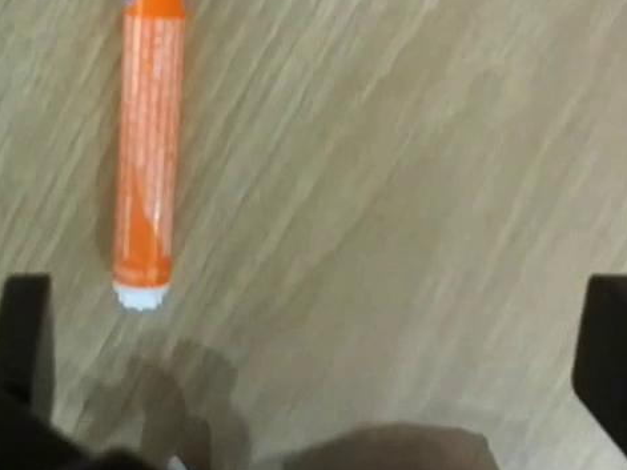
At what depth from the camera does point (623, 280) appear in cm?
16.2

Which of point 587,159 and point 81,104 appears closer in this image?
point 81,104

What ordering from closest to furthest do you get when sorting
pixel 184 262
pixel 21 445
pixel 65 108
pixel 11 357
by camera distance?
pixel 21 445 < pixel 11 357 < pixel 65 108 < pixel 184 262

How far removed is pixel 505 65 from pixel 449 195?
0.122 ft

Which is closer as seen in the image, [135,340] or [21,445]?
[21,445]

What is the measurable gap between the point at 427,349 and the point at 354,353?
0.021 metres

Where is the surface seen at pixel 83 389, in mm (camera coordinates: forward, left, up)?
(282, 68, -46)

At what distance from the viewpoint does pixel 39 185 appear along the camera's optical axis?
260 millimetres

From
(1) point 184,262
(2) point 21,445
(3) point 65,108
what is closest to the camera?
(2) point 21,445

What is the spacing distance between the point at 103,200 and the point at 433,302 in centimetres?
9.8

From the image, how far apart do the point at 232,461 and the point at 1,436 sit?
0.197 meters

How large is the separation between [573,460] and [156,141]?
0.160 m

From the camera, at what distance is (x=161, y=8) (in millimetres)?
239

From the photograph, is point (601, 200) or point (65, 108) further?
point (601, 200)

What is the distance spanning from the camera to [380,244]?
0.921 ft

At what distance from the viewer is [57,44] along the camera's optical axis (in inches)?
9.76

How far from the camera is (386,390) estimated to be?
0.297 metres

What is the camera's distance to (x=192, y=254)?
0.897 ft

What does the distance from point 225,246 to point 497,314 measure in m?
0.080

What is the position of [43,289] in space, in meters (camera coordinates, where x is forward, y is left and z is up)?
(0.144, 0.041, -0.008)

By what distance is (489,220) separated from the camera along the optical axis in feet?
0.929

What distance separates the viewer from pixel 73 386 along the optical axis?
0.282 meters

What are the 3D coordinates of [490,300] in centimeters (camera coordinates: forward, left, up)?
(29.1, -4.8, -1.8)
